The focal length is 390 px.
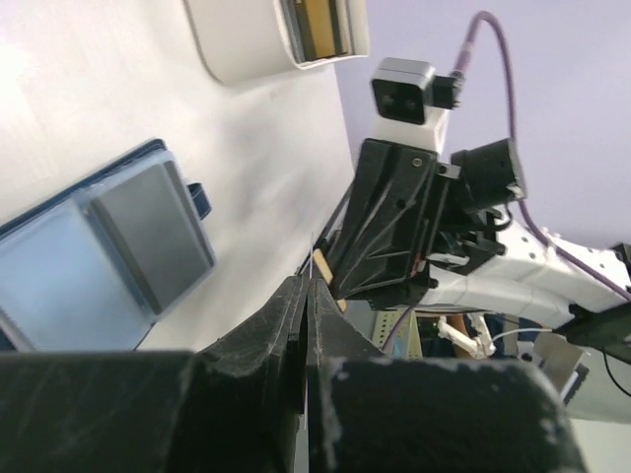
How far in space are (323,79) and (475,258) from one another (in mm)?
383

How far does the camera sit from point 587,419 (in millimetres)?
2267

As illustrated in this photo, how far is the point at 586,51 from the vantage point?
0.62m

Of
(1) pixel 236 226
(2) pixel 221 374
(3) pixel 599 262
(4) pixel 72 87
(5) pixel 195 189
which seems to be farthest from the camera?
(3) pixel 599 262

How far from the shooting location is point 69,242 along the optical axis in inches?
7.94

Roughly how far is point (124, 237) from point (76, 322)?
54 millimetres

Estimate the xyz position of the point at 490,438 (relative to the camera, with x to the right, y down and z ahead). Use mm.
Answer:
(13, 15, 29)

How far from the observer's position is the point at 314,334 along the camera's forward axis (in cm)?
8.8

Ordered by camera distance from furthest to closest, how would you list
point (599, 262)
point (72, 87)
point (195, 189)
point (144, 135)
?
point (599, 262), point (195, 189), point (144, 135), point (72, 87)

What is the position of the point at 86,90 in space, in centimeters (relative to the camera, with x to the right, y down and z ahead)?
(-13.5, -8.7, 22.1)

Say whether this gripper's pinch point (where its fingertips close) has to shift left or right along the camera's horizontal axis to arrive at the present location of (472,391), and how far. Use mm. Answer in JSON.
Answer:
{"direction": "right", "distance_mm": 17}

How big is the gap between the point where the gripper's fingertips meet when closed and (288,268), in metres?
0.32

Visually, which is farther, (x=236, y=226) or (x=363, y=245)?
(x=236, y=226)

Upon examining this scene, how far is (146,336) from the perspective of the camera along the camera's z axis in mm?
251

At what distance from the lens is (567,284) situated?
0.44m

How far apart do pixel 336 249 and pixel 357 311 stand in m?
0.50

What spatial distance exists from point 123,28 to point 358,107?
52.6cm

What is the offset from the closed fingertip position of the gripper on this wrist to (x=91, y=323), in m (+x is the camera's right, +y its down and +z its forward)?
(-0.122, 0.030, 0.062)

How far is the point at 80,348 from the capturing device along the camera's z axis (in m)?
0.20

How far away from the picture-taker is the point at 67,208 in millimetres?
201

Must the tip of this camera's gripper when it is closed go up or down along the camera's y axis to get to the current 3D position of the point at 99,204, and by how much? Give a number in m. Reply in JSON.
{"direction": "up", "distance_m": 0.036}

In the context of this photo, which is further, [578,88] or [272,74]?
[578,88]

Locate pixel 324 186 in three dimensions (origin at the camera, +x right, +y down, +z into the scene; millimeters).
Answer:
(8, -83, 602)

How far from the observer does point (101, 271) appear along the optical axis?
219 mm

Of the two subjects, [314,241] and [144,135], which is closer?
[144,135]

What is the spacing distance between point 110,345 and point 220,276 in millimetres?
122

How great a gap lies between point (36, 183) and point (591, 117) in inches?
31.72
